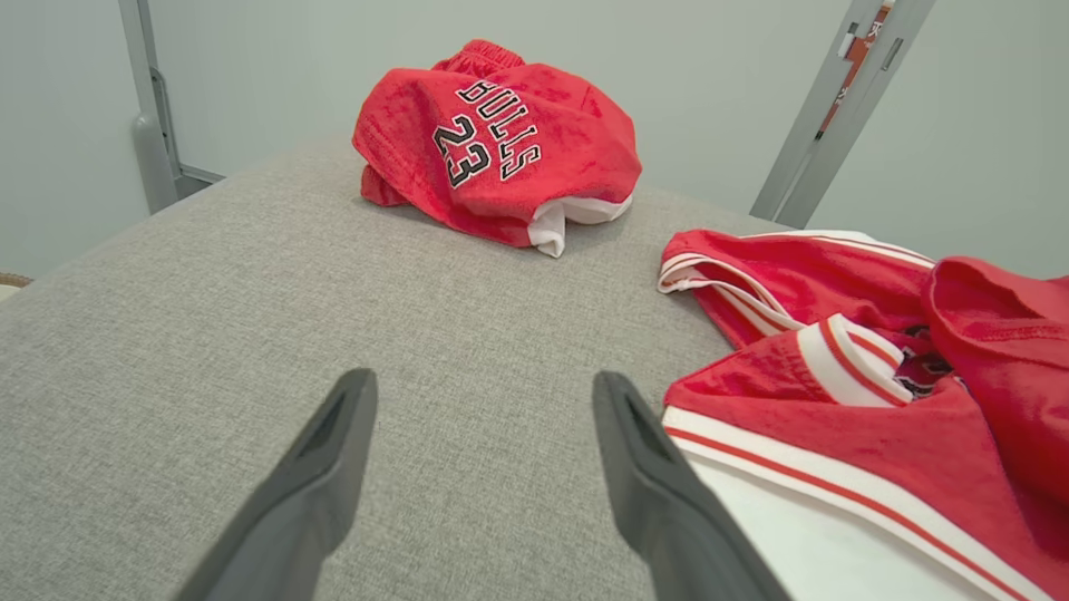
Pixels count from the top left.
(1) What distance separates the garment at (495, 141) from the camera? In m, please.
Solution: 0.313 metres.
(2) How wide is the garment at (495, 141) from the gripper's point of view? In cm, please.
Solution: 11.7 centimetres.
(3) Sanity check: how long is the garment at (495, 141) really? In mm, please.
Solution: 169 millimetres.
